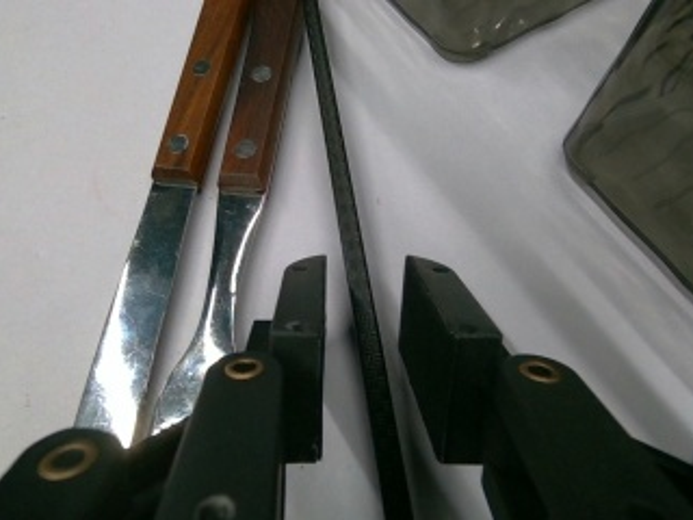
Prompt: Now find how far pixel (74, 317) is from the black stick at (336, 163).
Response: about 7.8cm

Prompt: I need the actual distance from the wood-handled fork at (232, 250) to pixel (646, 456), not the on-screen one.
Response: about 9.1cm

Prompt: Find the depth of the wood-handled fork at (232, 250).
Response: about 11.6cm

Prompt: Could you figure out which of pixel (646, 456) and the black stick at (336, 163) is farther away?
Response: the black stick at (336, 163)

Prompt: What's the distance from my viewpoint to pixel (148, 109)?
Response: about 14.3cm

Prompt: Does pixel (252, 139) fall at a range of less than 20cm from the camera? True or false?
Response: true

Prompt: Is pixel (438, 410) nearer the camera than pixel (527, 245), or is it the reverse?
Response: pixel (438, 410)

